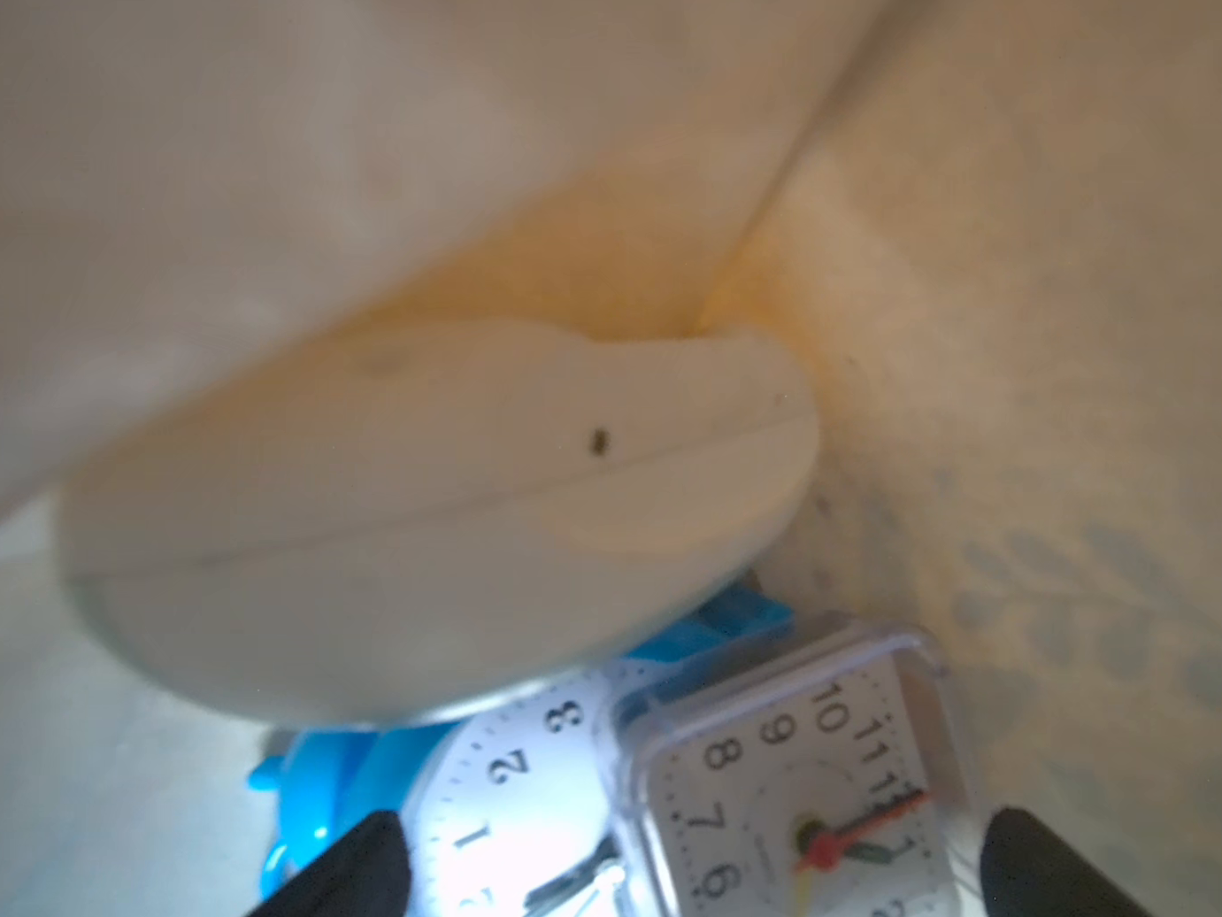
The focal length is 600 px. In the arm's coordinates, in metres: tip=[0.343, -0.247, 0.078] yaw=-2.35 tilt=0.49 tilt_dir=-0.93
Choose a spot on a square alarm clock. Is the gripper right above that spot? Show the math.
Square alarm clock: at (790, 836)
Spot straight below the gripper: (688, 810)
Offset right in the picture ≈ 0.019 m
Offset up in the picture ≈ -0.006 m
Picture right, in the arm's axes = (cos(yaw), sin(yaw)) = (cos(-2.35), sin(-2.35)) = (-0.703, -0.711)
Picture up, in the arm's axes = (-sin(yaw), cos(yaw)) = (0.711, -0.703)
Move = offset right × picture right + offset up × picture up = 0.019 × (-0.703, -0.711) + (-0.006) × (0.711, -0.703) = (-0.018, -0.009) m
New position = tip + move = (0.343, -0.247) + (-0.018, -0.009) = (0.325, -0.256) m
Length of the move = √((-0.018)² + (-0.009)²) = 0.02012 m
Lined up (within 0.02 m)? 0.02012 ≥ 0.02, so no
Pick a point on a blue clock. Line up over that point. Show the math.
Blue clock: at (335, 777)
Spot straight below the gripper: (688, 810)
Offset right in the picture ≈ -0.076 m
Offset up in the picture ≈ -0.004 m
Picture right, in the arm's axes = (cos(yaw), sin(yaw)) = (cos(-2.35), sin(-2.35)) = (-0.703, -0.711)
Picture up, in the arm's axes = (-sin(yaw), cos(yaw)) = (0.711, -0.703)
Move = offset right × picture right + offset up × picture up = -0.076 × (-0.703, -0.711) + (-0.004) × (0.711, -0.703) = (0.051, 0.057) m
New position = tip + move = (0.343, -0.247) + (0.051, 0.057) = (0.394, -0.190) m
Length of the move = √(0.051² + 0.057²) = 0.076 m
Lined up already (within 0.02 m)? 0.076 ≥ 0.02, so no
